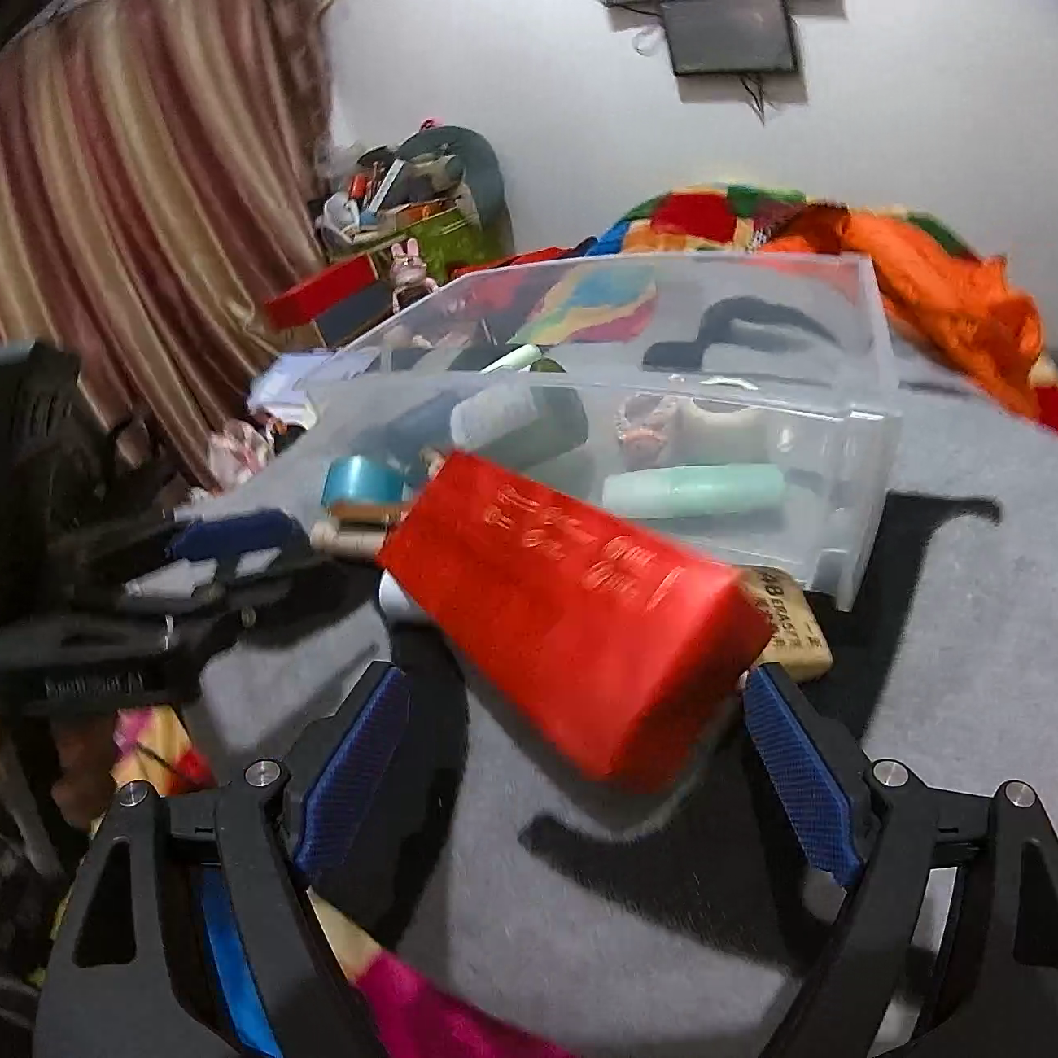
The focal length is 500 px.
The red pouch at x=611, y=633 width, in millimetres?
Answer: 49 millimetres
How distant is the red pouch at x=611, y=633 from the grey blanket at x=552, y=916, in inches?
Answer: 3.0 inches
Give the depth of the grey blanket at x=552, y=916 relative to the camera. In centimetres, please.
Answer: 10.0 centimetres
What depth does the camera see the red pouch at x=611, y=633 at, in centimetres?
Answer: 10.4 centimetres
